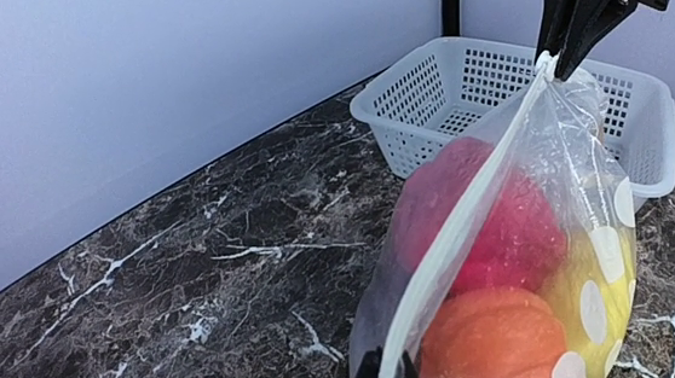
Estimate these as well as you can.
Name the horizontal side of the gripper, as seen in the picture, where the orange-red round food @ (496, 341) is. -> Right.
Say right or left: which way should the bag @ (501, 286) move to be centred horizontally in this photo? -> Left.
